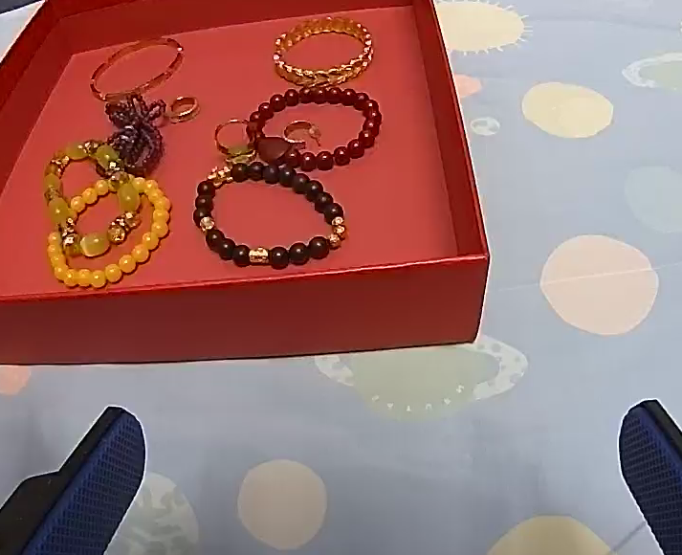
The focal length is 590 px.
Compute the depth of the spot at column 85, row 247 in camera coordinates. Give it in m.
Roughly 0.248 m.
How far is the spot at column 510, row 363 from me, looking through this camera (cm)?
Roughly 20.3 cm.
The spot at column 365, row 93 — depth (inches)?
Roughly 11.3 in.
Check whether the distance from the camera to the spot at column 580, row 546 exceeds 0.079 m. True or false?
True.
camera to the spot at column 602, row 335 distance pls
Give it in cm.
Roughly 20.4 cm.
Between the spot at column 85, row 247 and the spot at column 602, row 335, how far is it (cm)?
Roughly 21.8 cm.
